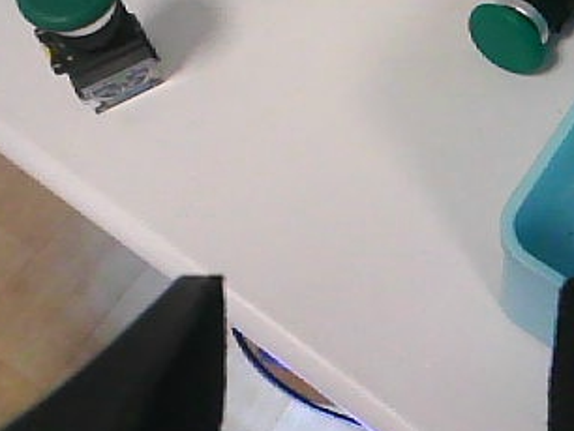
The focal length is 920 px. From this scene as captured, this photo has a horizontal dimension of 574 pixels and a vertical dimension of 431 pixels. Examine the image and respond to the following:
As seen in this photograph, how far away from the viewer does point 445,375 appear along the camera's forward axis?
36.5 centimetres

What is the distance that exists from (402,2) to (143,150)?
0.135 metres

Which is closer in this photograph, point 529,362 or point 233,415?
point 529,362

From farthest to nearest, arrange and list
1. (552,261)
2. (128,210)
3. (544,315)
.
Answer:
1. (128,210)
2. (552,261)
3. (544,315)

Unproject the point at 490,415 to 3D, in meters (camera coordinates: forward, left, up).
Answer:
(0.358, -0.078, -0.076)

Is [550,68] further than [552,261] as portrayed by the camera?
Yes

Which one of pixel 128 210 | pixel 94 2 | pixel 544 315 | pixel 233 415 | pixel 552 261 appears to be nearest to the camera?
pixel 544 315

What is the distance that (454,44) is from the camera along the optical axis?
411mm

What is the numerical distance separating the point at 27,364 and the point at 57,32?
2.916 feet

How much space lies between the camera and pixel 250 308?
1.252 ft

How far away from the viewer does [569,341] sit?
4.23 inches

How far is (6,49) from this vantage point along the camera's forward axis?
430mm

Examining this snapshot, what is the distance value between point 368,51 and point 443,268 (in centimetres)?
10.7

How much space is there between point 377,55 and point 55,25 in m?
0.143

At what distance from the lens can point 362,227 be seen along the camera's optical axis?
1.270 ft

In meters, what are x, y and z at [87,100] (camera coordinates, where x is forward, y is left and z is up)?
(0.403, 0.084, 0.049)

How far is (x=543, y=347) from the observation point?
1.193 feet

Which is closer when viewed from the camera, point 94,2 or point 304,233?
point 94,2

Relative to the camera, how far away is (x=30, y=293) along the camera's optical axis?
3.948 ft

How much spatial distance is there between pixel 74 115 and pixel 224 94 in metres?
0.065

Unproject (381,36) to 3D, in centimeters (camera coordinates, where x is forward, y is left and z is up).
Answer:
(41.6, -4.3, 8.2)

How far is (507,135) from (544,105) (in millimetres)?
22

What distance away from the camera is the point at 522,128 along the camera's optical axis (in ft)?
1.291
